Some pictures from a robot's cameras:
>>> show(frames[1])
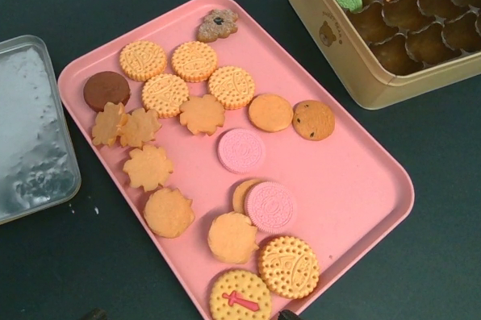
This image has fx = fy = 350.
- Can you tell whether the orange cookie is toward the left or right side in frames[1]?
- left
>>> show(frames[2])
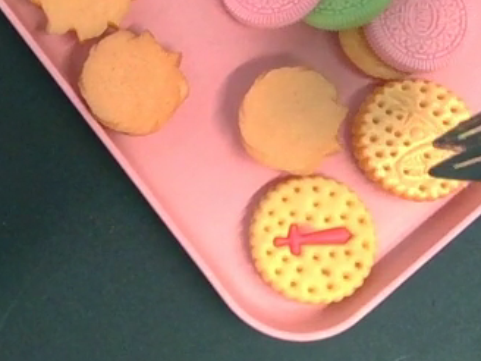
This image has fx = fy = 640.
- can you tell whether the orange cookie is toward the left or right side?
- left
